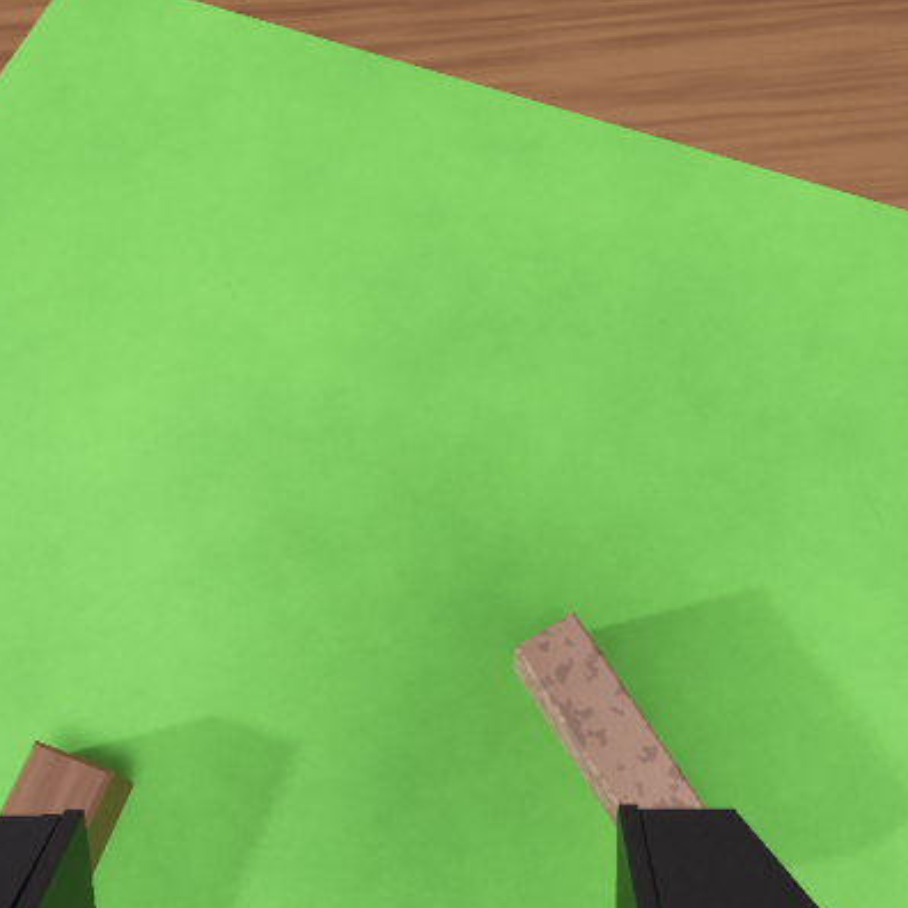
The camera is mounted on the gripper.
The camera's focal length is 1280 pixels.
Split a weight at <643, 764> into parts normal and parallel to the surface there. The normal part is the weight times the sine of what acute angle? about 90°
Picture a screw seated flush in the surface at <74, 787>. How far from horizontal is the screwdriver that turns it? about 90°
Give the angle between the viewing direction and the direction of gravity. about 23°
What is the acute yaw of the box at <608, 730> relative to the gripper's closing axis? about 59°
